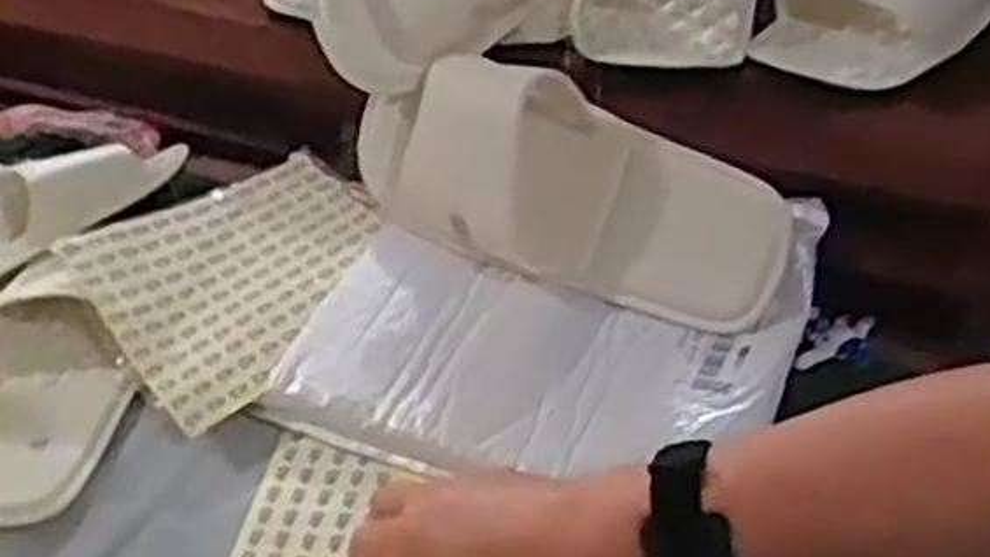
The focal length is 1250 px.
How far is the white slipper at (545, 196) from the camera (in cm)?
73.1
